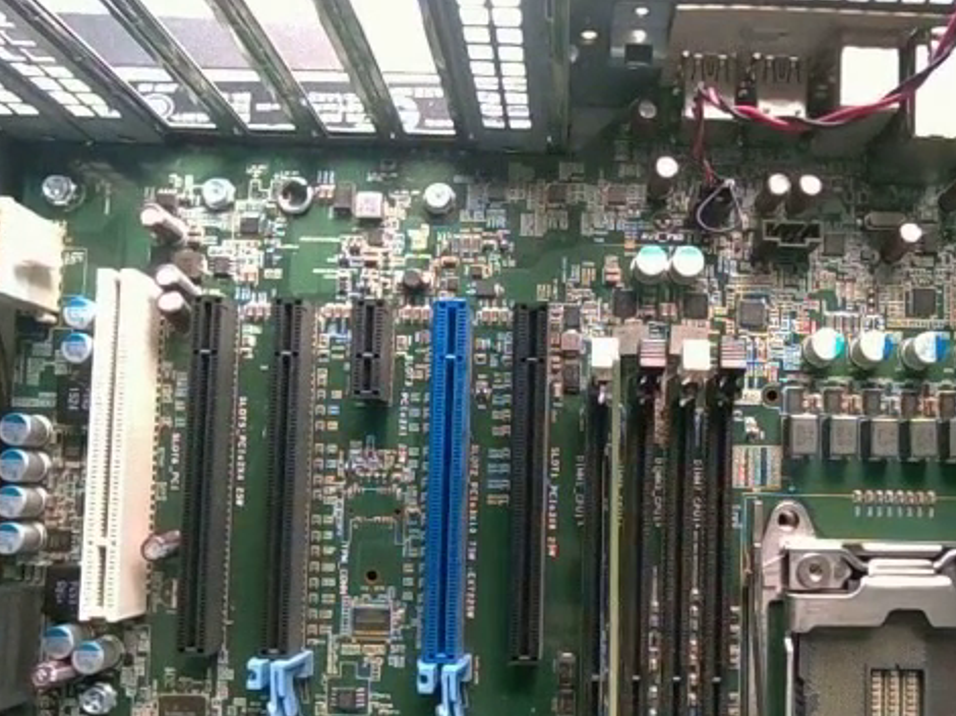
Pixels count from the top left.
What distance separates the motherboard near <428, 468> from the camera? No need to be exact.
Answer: 8 in
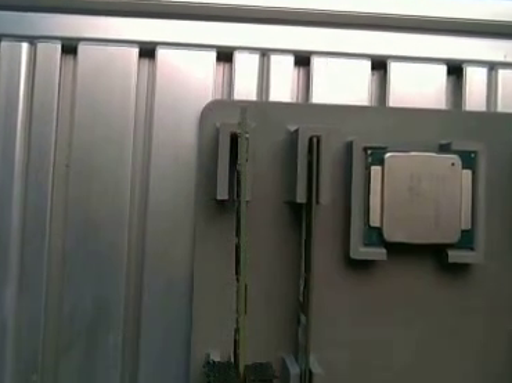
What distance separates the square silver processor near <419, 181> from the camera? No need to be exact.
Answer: 10 in
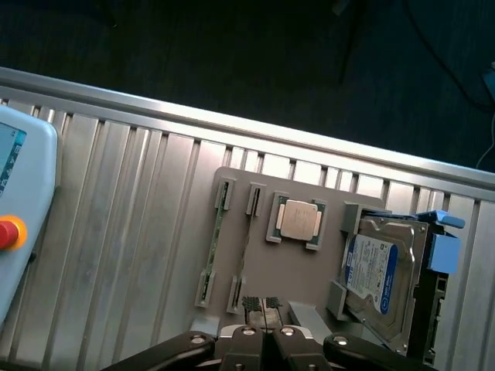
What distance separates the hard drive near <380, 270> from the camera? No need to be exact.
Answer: 11 in
